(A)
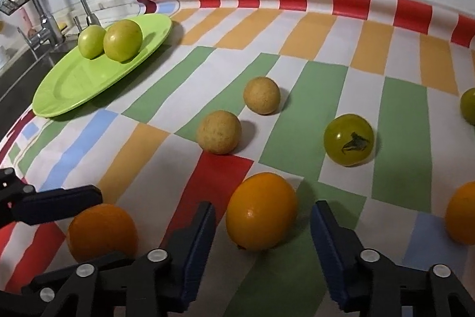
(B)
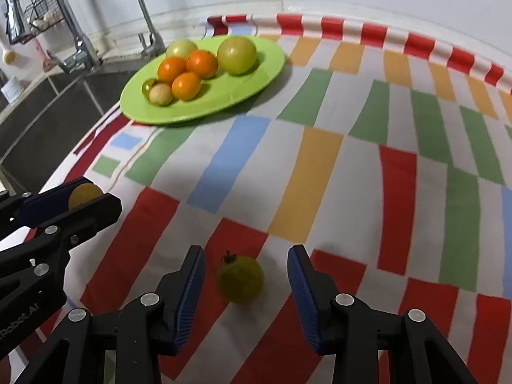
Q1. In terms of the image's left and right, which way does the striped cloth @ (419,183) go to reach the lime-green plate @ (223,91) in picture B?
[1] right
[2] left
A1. 2

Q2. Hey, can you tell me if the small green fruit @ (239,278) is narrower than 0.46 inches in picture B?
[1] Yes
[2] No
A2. 2

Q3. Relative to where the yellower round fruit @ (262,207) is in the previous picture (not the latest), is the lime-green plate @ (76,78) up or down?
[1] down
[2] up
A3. 2

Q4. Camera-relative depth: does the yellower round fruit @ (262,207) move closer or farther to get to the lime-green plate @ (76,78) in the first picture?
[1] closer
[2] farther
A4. 2

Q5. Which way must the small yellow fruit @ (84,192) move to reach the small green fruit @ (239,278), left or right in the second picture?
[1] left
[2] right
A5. 2

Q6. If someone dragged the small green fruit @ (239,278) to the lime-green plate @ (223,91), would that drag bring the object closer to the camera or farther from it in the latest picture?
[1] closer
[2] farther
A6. 2

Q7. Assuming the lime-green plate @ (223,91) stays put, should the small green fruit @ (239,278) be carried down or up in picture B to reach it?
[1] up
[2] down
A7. 1

